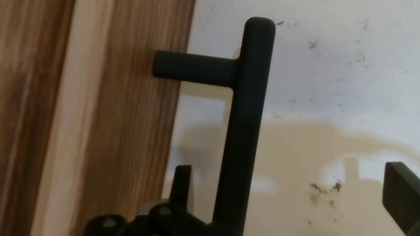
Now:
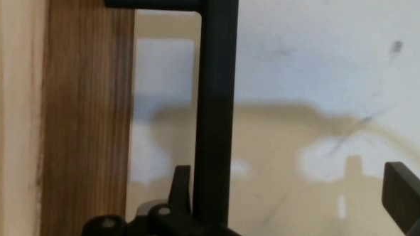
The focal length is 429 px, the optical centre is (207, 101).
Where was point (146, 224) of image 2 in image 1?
on the gripper
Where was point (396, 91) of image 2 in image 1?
out of view
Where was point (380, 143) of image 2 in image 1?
out of view
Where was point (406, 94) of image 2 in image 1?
out of view
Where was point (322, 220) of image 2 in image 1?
out of view
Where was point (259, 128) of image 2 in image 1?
out of view
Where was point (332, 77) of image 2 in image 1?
out of view
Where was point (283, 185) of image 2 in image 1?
out of view
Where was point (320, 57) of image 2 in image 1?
out of view
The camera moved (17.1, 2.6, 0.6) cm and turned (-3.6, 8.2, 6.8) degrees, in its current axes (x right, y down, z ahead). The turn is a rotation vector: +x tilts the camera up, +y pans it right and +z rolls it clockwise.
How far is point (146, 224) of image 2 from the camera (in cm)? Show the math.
Match in image 1: it moves with the camera, so can't triangulate
Estimated depth ≈ 12.9 cm
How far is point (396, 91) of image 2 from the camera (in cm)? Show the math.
Match in image 1: out of view, so can't triangulate
Estimated depth ≈ 23.4 cm
